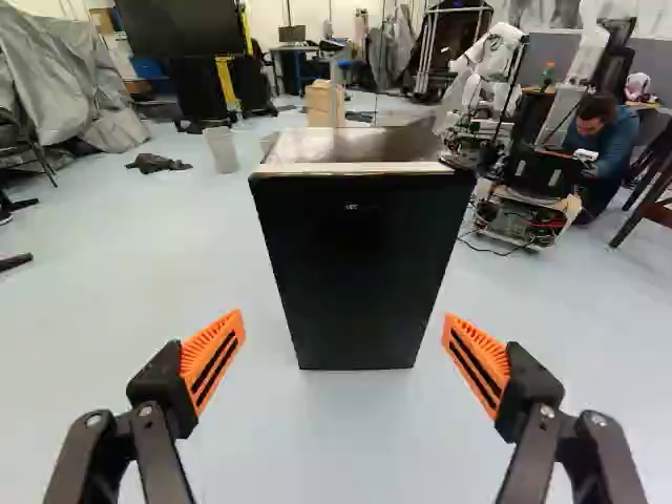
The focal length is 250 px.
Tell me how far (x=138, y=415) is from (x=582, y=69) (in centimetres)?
201.5

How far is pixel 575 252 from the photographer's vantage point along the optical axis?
1.589m

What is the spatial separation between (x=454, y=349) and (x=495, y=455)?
94.1 cm

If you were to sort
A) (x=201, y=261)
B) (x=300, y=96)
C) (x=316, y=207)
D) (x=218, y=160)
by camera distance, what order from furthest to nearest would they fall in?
(x=300, y=96) → (x=218, y=160) → (x=201, y=261) → (x=316, y=207)

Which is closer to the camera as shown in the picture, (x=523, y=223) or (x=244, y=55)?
(x=523, y=223)

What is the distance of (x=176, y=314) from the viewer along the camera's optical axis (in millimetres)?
1234

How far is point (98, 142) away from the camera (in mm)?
3270

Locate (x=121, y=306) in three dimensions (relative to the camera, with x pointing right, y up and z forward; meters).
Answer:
(-1.169, -0.226, 1.278)

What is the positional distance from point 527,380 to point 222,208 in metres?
2.295

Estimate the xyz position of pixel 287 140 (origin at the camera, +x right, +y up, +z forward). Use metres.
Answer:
(-0.170, 0.346, 0.708)

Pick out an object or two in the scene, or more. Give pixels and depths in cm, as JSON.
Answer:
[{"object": "fridge", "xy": [336, 145], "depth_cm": 67.1}]

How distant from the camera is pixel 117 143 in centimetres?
339.3

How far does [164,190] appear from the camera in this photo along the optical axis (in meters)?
2.336

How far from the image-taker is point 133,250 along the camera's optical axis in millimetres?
1641

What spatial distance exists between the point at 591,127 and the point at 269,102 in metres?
5.006

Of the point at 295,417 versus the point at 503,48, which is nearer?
the point at 295,417

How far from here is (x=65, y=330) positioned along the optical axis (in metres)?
1.163

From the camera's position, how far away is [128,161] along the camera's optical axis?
3.023 metres
